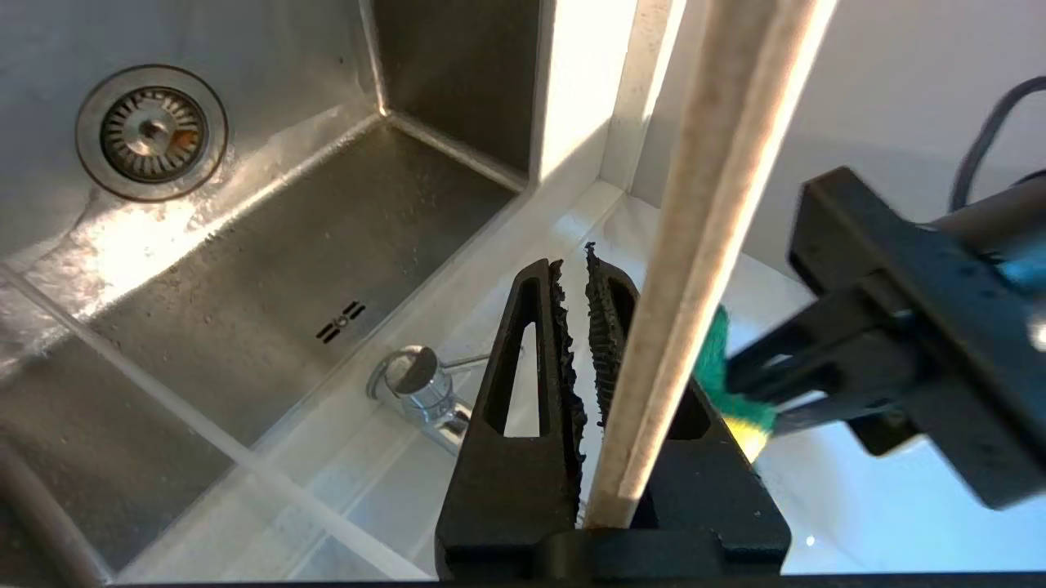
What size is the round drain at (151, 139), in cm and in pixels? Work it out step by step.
True size ≈ 11.1 cm
Opposite edges: (151, 66), (151, 200)
Size in the image = 200 - 66 = 134 px
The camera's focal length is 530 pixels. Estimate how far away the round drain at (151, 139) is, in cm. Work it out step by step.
Depth = focal length * true size / size in the image = 530 * 11.1 / 134 = 43.9 cm
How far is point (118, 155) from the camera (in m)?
0.417
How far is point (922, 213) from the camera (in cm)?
55.2
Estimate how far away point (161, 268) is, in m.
0.485
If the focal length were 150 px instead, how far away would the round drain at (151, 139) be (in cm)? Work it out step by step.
Depth = focal length * true size / size in the image = 150 * 11.1 / 134 = 12.4 cm
